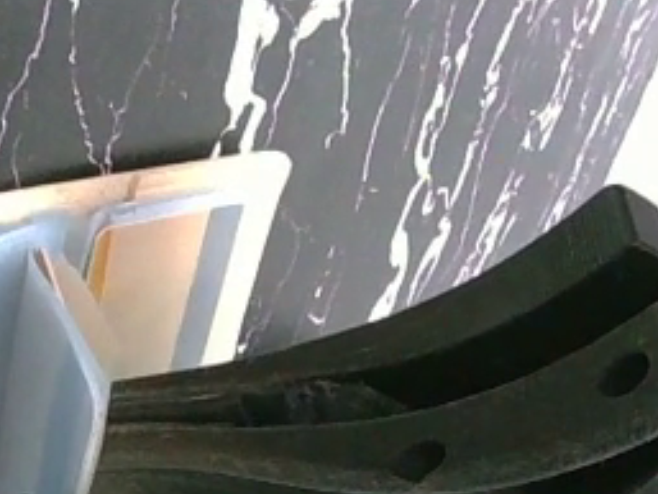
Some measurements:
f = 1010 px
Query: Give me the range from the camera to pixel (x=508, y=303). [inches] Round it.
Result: About 7in
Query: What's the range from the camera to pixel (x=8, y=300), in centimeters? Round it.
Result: About 17cm
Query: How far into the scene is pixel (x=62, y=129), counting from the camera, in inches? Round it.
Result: About 7in
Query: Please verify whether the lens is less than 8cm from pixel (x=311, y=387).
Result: No
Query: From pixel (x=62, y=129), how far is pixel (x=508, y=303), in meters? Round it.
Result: About 0.08m
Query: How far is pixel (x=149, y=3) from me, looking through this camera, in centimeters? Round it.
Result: About 19cm
